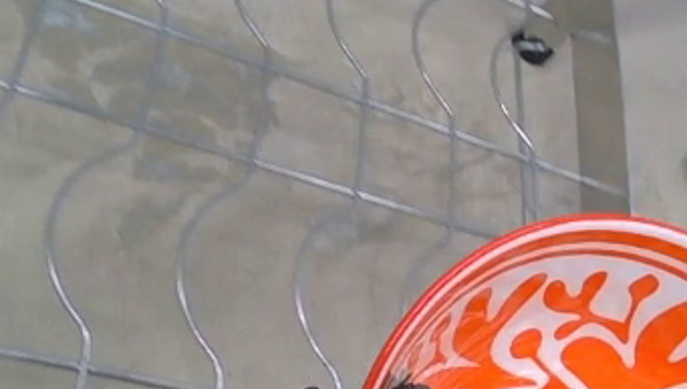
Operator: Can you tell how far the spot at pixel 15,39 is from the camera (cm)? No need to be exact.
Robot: It's about 33 centimetres away.
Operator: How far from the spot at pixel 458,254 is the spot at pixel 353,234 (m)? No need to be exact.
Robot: Best guess: 0.05 metres.
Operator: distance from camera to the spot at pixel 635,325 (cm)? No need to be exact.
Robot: 17 centimetres, roughly.
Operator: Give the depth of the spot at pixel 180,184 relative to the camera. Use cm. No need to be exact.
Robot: About 33 centimetres from the camera.
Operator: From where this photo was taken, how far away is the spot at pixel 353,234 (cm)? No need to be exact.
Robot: Roughly 35 centimetres from the viewpoint.
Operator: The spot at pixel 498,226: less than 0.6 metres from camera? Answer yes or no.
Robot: Yes.
